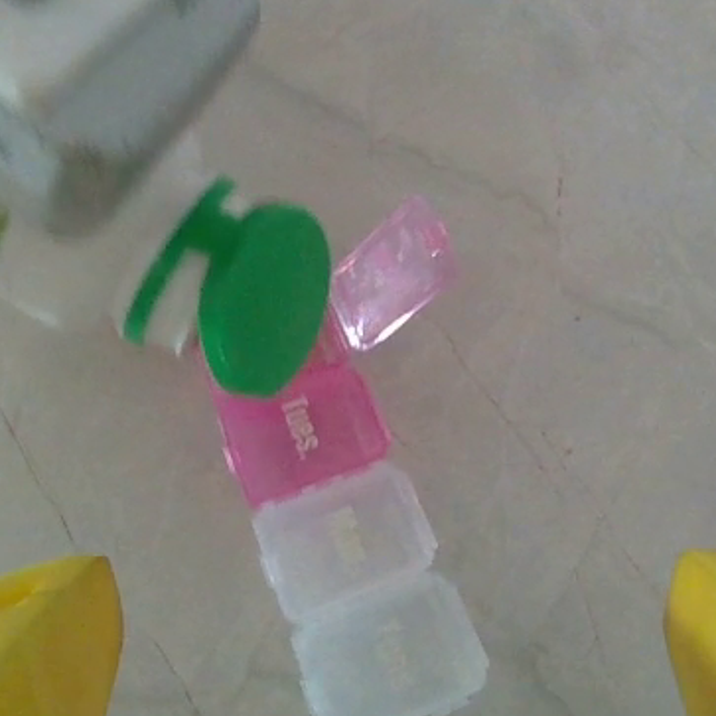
Question: Compared with the left side of the image, does the right side show less or more of the bottle at pixel <192, 255>?
Answer: less

Question: Suppose another picture is butted against this photo's right edge. Is the bottle at pixel <192, 255> nearer that shared border than the opposite edge?
Answer: no

